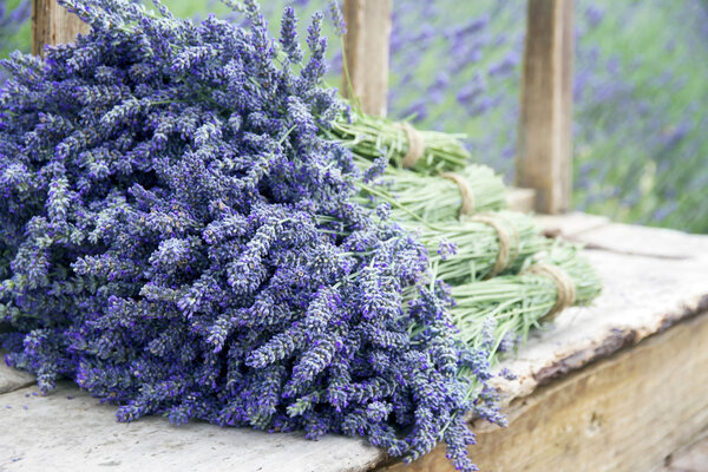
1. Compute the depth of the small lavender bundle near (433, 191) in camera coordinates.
The camera is 103.3 cm from the small lavender bundle near (433, 191).
